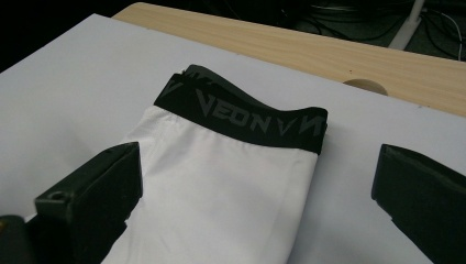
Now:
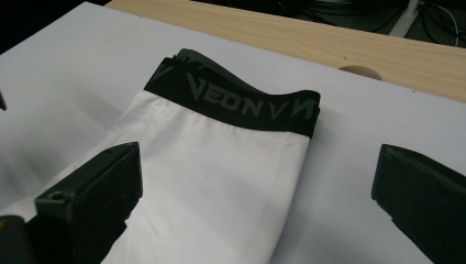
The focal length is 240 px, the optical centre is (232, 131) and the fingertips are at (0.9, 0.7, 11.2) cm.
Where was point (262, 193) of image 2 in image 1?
[273, 206]
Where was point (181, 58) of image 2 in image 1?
[190, 75]
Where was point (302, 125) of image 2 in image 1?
[311, 142]
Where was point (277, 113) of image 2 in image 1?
[285, 130]
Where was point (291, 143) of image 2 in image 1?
[300, 160]
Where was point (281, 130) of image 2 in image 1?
[290, 146]
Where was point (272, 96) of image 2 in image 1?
[279, 112]
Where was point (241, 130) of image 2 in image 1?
[249, 146]
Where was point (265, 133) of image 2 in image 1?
[274, 149]
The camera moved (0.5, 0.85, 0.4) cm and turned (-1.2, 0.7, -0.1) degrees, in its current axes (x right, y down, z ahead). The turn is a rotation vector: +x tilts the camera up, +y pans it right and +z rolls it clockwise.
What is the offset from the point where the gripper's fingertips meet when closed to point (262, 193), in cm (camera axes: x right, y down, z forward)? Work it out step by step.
Same point in image 1: (273, 206)
Lens distortion: small
With the camera's turn undone = (273, 206) rotated by (1.2, -0.7, 0.1) degrees = (270, 200)
Shift in x = 270 - 262 = 8 px, too small to triangulate
Estimated depth ≈ 17.2 cm
Right of the camera = (x - centre x) × depth / focal length = (262 - 232) × 17.2 / 240 = 2.1 cm
Down from the camera = (y - centre y) × depth / focal length = (193 - 131) × 17.2 / 240 = 4.4 cm
Offset = (right, down, depth) - fingertips = (2.1, 4.4, 17.2) - (0.9, 0.7, 11.2) = (1.2, 3.7, 6.0) cm
Between the fingers? no
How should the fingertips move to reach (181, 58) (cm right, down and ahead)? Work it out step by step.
Same point in image 1: (190, 75)
Lens distortion: small
With the camera's turn undone = (190, 75) rotated by (1.2, -0.7, 0.1) degrees = (187, 69)
Shift in y = 69 - 58 = 11 px
Pixels from centre = 69 - 131 = -62 px
Depth = (focal length × move down - pixels from centre × move ahead) / shift = (240 × 0.85 - (-62) × 0.4) / 11 = (204 - (-24.8)) / 11 = 228.8 / 11 = 20.8 cm
Right of the camera = (x - centre x) × depth / focal length = (181 - 232) × 20.8 / 240 = -4.4 cm
Down from the camera = (y - centre y) × depth / focal length = (58 - 131) × 20.8 / 240 = -6.3 cm
Offset = (right, down, depth) - fingertips = (-4.4, -6.3, 20.8) - (0.9, 0.7, 11.2) = (-5.3, -7.0, 9.6) cm
Between the fingers? no
